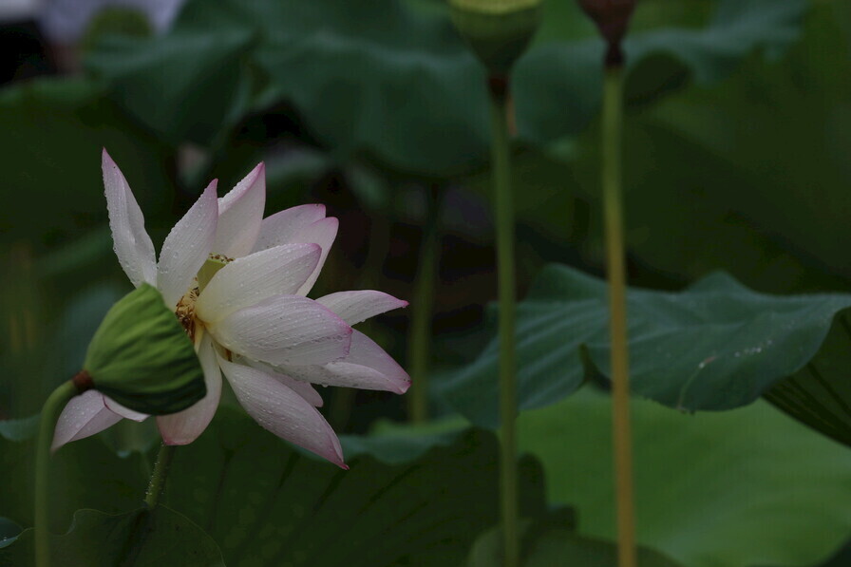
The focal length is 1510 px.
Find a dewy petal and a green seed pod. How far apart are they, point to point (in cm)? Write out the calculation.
Dewy petal: at (284, 331), depth ≈ 76.4 cm
Green seed pod: at (145, 356), depth ≈ 73.8 cm
Offset in the image plane ≈ 6.6 cm
Depth offset = 76.4 - 73.8 = 2.6 cm
Distance = √(offset in the image plane² + depth offset²) = √(6.6² + 2.6²) = 7.1 cm
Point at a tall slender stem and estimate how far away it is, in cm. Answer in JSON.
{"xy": [44, 493], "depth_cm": 75.9}
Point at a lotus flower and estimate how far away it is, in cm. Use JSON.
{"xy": [245, 315], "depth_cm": 77.2}
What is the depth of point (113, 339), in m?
0.745
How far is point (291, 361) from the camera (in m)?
0.773
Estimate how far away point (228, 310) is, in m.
0.785
